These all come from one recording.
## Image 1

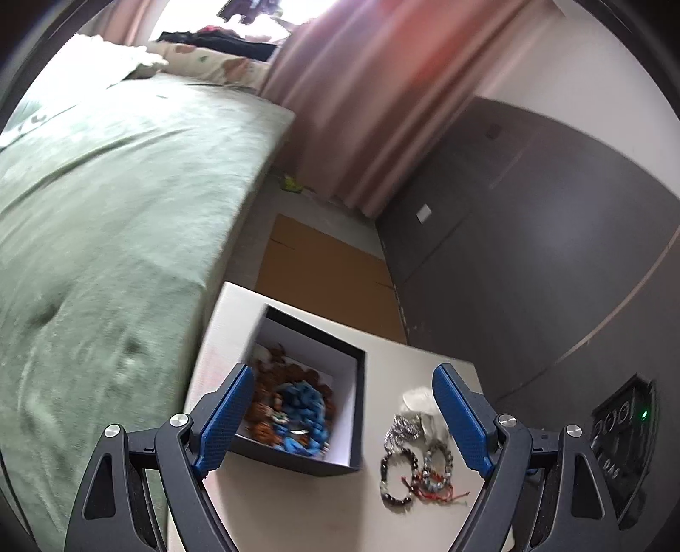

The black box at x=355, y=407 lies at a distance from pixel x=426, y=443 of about 13.8 centimeters.
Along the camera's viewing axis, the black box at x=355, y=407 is 21.6 centimeters out.
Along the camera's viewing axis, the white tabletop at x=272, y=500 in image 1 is 16.3 centimeters out.
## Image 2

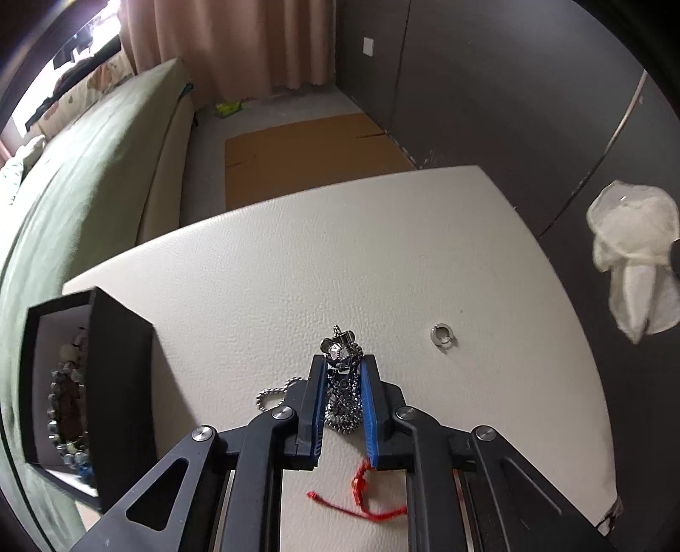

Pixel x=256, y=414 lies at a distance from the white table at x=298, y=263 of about 9.8 centimeters.
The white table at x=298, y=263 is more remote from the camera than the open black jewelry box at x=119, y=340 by 6.5 centimeters.
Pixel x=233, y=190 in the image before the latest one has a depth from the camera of 43.0 centimeters.
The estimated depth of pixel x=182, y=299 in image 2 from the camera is 15.8 centimeters.
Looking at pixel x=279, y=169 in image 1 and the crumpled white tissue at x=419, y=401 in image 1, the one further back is pixel x=279, y=169 in image 1.
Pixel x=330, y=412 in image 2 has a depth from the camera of 12.3 centimeters.
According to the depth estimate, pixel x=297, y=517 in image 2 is 10.4 centimeters from the camera.
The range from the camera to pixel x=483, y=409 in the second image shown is 13.1 centimeters.
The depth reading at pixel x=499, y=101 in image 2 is 41.1 centimeters.
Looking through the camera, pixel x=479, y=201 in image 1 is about 100.4 centimeters away.
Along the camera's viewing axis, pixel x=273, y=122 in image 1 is 88.3 centimeters out.
